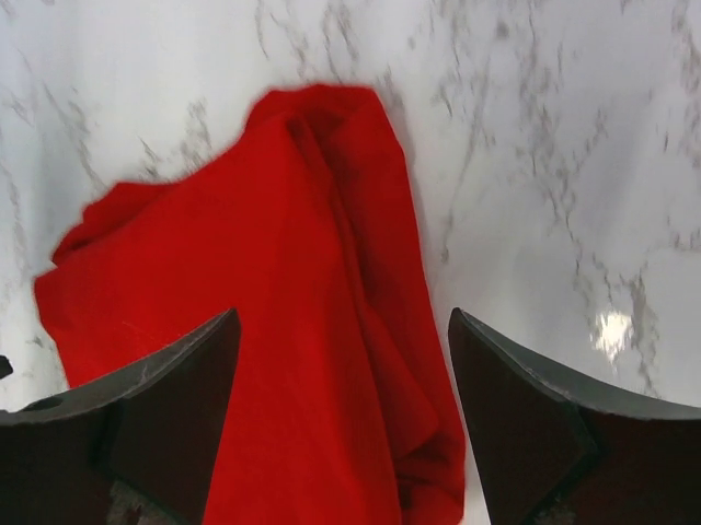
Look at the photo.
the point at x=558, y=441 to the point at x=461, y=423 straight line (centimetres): 13
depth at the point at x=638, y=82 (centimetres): 15
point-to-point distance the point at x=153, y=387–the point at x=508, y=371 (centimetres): 8
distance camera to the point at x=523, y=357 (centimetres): 10
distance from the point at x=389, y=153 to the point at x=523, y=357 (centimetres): 11
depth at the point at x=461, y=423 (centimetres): 19
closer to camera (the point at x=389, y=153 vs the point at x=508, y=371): point at x=508, y=371
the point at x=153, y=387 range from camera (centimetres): 8
